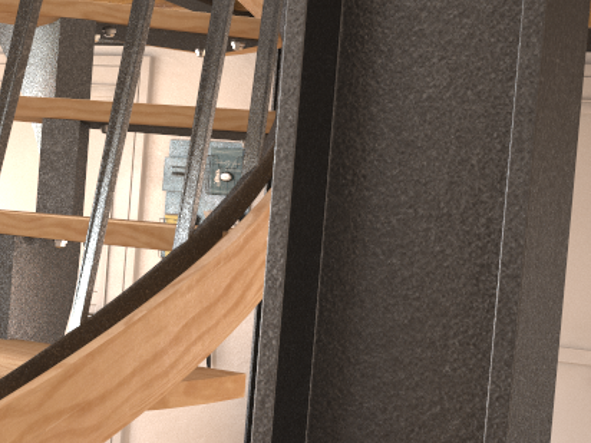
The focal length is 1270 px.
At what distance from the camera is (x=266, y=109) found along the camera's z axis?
2.19 metres

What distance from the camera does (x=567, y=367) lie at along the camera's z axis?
5416 millimetres

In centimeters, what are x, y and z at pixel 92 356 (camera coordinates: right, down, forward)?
(-28, 19, 174)

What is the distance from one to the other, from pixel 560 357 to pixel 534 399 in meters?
4.82

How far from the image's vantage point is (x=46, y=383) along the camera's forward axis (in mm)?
1688

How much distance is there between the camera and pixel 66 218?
2191mm

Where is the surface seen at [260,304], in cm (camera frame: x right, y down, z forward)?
(-16, 38, 579)

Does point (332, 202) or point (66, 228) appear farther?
point (66, 228)

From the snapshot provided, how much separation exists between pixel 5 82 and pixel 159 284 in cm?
40

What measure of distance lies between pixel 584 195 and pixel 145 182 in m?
2.03

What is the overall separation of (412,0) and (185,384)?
1270 millimetres

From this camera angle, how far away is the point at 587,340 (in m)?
5.39

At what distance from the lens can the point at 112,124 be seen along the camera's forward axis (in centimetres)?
186

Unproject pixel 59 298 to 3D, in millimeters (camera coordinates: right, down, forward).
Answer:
(-455, 150, 2422)

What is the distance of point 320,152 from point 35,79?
7.24 feet

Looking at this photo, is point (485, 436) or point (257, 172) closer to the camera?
point (485, 436)

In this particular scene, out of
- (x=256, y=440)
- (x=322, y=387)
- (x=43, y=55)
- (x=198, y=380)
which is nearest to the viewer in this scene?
(x=256, y=440)

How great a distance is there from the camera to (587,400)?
5384 mm

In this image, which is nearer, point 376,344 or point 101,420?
point 376,344

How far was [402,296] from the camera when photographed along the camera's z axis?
0.73 m

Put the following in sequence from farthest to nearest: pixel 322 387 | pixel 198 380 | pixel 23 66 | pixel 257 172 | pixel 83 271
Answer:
pixel 257 172 → pixel 198 380 → pixel 83 271 → pixel 23 66 → pixel 322 387

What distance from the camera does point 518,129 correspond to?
0.66 meters

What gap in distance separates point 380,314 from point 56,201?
1806 mm
